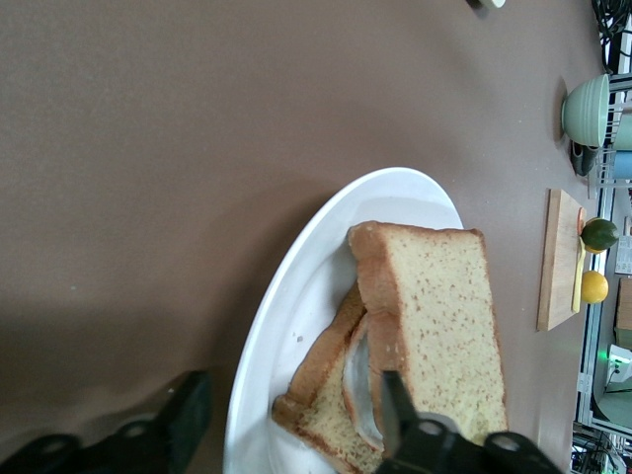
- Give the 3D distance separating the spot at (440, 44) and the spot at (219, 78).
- 211mm.
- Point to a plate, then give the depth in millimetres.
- (297, 287), 159mm
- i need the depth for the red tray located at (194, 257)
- Red tray not visible.
